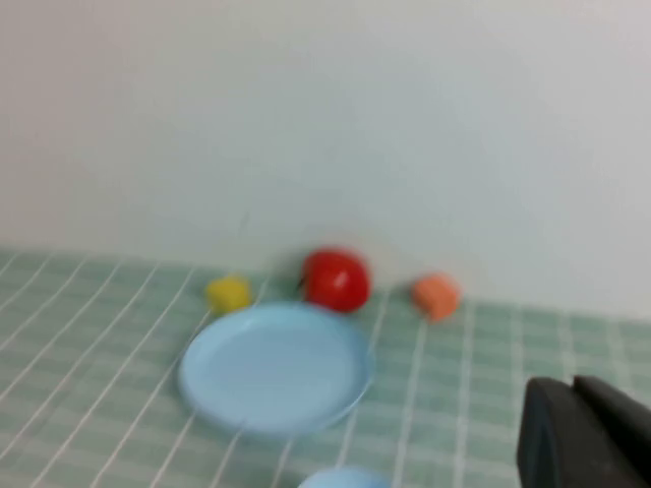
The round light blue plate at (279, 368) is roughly 191mm across.
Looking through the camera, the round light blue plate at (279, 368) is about 623mm away.
